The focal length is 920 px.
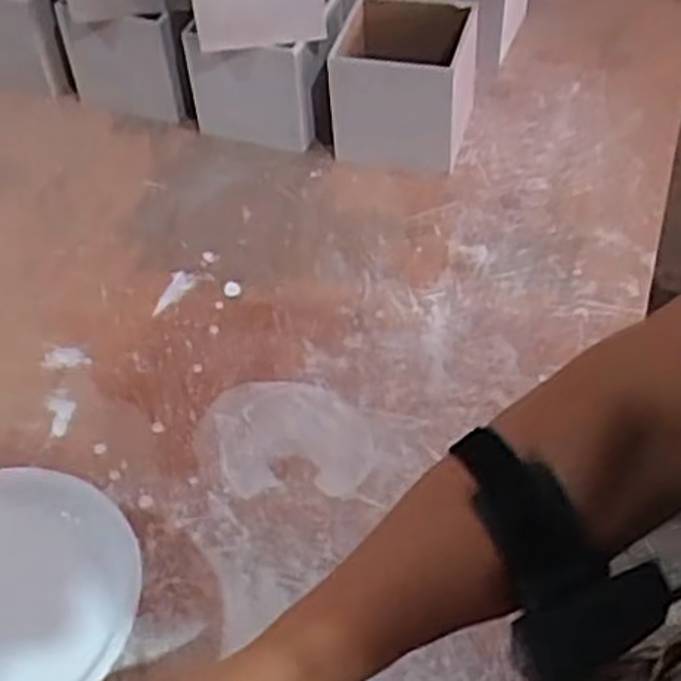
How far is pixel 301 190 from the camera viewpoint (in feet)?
2.73

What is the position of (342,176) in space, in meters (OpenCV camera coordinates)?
(0.002, -0.148, 0.834)

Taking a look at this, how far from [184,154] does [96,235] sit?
0.14m

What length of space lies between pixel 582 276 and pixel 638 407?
0.37 m

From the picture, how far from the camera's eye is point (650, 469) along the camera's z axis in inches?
15.12

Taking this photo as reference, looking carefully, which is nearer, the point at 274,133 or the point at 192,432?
the point at 192,432

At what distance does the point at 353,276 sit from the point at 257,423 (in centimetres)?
16.3

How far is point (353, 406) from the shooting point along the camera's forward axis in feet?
2.21

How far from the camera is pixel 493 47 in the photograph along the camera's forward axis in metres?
0.91

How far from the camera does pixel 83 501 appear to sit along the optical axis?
570 mm

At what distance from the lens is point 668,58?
3.122ft

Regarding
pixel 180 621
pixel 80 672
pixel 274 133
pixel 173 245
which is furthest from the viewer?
pixel 274 133

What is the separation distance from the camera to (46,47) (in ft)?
3.04

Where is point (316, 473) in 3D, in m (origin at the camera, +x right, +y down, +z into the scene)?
(-0.017, 0.092, 0.635)

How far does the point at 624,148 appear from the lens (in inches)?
33.43

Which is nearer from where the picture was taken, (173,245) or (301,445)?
(301,445)

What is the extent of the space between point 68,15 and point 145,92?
0.317 ft

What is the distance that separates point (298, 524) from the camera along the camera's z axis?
0.61 meters

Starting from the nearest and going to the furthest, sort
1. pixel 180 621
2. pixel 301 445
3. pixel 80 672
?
pixel 80 672 < pixel 180 621 < pixel 301 445

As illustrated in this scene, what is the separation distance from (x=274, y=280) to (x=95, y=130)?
0.978ft

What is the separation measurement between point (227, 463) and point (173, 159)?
1.166 ft

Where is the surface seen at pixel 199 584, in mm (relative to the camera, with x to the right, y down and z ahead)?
(-89, 155, 581)

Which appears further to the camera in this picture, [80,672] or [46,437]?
[46,437]
